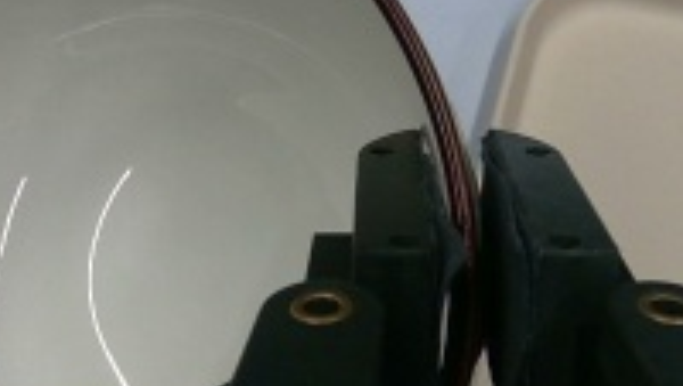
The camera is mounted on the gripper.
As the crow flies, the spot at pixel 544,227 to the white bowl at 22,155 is 4.6 inches.
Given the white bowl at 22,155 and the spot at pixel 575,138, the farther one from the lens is the spot at pixel 575,138.
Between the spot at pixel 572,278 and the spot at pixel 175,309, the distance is 3.7 inches.
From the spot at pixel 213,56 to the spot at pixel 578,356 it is 3.8 inches.
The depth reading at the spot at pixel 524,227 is 3.4 inches.
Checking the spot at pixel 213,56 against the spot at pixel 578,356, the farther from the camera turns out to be the spot at pixel 213,56.
